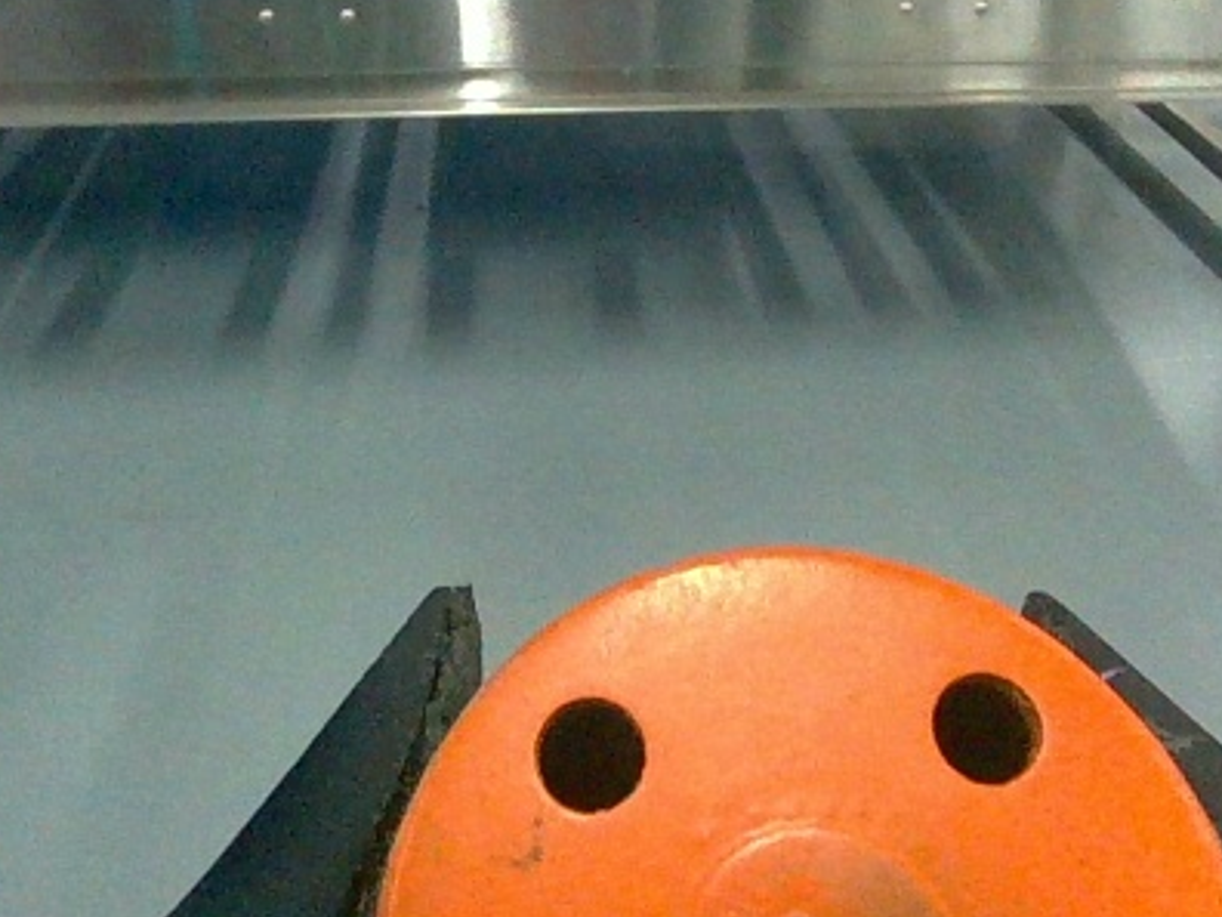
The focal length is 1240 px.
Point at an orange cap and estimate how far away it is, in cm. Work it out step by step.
Location: (791, 813)
Opposite edges: (408, 813), (1201, 813)
Size in pixels = 1201 − 408 = 793 px
Real size ≈ 4.3 cm
Depth = focal length × real size ÷ size in pixels = 1240 × 4.3 ÷ 793 = 6.7 cm
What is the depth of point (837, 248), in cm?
132.4
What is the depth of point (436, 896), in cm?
6.3
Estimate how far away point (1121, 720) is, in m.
0.069
